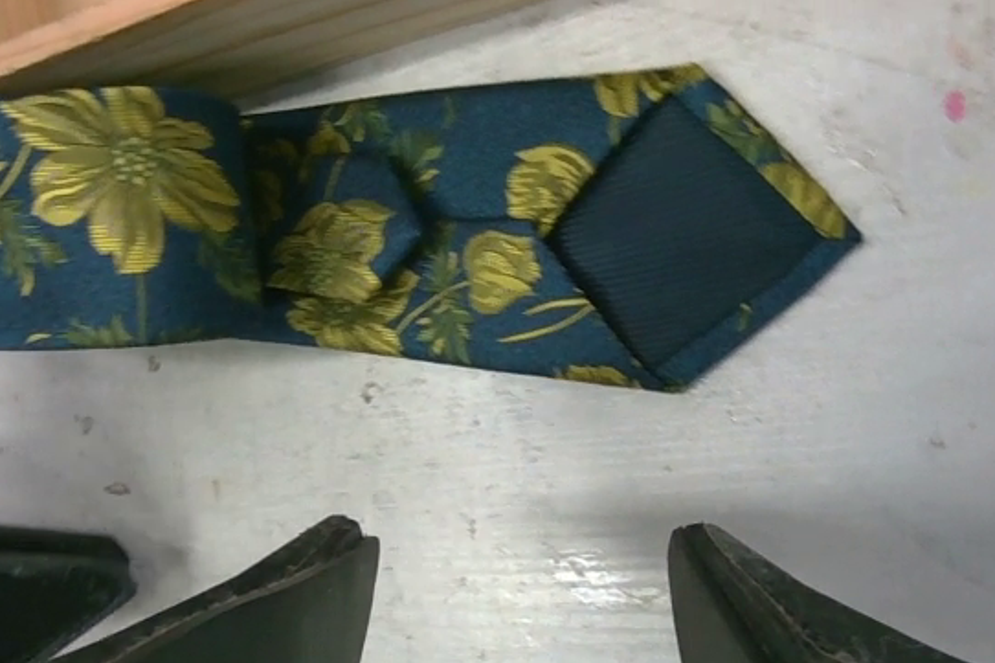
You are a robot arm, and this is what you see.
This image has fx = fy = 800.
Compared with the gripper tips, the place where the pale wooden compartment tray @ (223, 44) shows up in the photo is higher.
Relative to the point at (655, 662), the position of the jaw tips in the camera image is higher.
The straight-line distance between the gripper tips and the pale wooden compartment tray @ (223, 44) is 0.131 metres.
